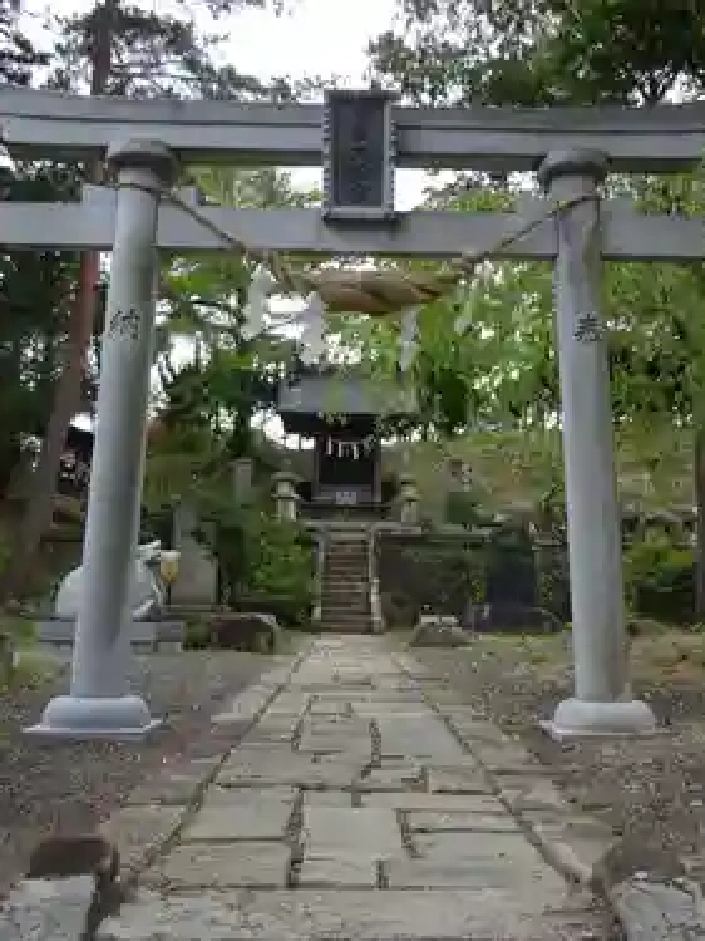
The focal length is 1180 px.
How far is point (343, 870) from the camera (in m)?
4.195
